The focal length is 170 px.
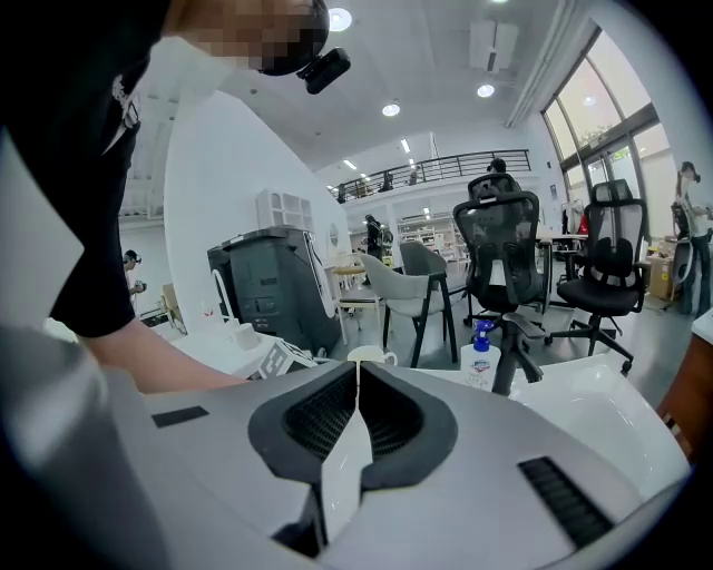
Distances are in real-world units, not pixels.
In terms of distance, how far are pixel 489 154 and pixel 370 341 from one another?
644.4 centimetres

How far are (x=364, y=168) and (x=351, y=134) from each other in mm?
1547

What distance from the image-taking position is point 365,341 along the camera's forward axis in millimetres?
1449

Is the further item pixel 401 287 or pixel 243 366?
pixel 401 287

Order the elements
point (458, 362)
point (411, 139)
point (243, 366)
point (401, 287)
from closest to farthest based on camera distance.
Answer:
point (243, 366)
point (401, 287)
point (458, 362)
point (411, 139)

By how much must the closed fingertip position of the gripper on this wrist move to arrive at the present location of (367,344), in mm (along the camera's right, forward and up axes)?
(80, 1286, -508)

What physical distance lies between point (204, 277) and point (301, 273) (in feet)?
2.216

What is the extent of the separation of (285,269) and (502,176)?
140.0cm

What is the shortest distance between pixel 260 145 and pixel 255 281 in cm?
266.3

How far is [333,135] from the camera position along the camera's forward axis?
511.9 centimetres

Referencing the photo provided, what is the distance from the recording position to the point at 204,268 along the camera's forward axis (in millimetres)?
897

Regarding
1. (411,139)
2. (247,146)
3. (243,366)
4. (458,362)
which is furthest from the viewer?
(411,139)

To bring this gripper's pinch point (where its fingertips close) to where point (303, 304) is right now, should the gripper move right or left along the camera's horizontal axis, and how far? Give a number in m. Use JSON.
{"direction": "left", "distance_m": 0.368}

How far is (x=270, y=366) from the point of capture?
9.47 inches

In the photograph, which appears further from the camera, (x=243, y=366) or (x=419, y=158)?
(x=419, y=158)

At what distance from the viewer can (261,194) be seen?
2099 millimetres

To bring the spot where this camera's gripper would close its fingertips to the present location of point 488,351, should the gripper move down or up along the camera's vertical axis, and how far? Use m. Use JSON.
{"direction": "down", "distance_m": 0.079}

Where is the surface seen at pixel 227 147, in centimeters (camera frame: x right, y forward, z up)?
(-176.6, 157.0, 178.6)

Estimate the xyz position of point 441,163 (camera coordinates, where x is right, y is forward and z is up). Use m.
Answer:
(2.840, 4.741, 3.989)

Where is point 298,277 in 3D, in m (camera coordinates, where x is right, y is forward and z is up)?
(-0.407, 1.091, 0.012)

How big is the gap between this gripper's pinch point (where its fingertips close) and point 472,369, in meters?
0.299

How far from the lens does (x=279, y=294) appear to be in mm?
1005

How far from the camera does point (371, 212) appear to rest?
6.139m

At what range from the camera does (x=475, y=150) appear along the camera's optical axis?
4006 mm

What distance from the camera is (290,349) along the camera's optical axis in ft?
0.851

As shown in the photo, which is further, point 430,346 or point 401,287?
point 430,346

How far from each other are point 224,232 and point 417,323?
2332mm
